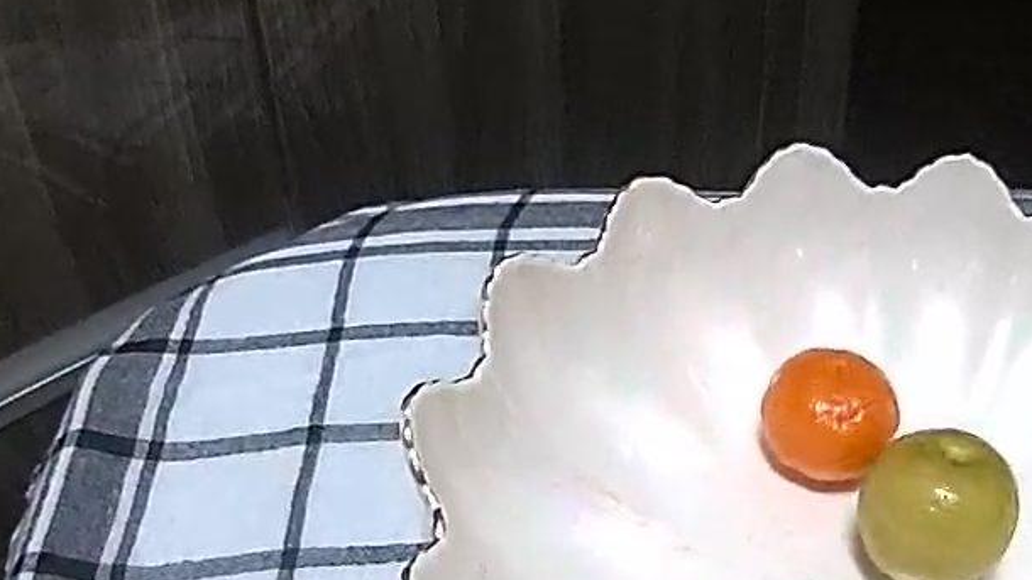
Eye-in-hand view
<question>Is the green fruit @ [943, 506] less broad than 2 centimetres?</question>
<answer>No</answer>
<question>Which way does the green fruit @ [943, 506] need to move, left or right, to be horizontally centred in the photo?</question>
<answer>Left</answer>
